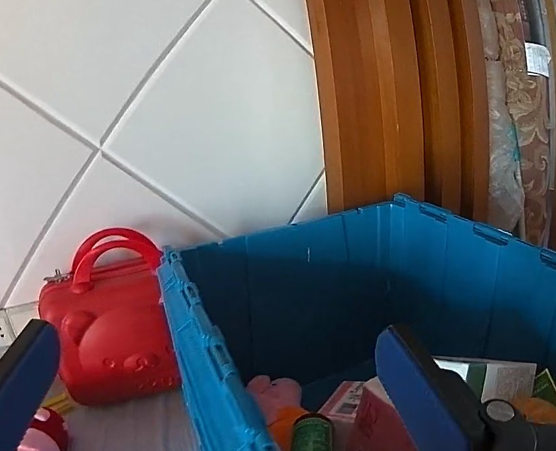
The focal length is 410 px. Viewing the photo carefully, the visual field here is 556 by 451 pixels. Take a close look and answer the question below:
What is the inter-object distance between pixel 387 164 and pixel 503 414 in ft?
2.608

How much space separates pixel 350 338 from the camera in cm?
68.9

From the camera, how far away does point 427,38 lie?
30.43 inches

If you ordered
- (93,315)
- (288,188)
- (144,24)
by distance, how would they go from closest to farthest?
(93,315)
(144,24)
(288,188)

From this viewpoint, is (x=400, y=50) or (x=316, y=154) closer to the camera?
(x=400, y=50)

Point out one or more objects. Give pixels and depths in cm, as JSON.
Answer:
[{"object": "blue crate", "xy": [448, 287], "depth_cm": 55.8}]

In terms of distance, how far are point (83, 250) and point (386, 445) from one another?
54.1cm

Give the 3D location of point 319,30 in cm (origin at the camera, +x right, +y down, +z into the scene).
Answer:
(8.9, -36.7, 71.2)

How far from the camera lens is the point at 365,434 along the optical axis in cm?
35.1

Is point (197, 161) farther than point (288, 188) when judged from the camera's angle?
No

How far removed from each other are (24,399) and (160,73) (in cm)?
69.1

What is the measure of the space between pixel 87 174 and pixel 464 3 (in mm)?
925

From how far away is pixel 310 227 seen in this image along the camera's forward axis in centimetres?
61.9

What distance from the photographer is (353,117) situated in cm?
76.8

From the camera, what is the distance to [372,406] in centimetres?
34.6

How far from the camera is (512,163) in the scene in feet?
3.290

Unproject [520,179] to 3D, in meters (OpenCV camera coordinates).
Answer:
(0.702, -0.121, 1.016)

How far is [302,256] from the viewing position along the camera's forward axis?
0.622m
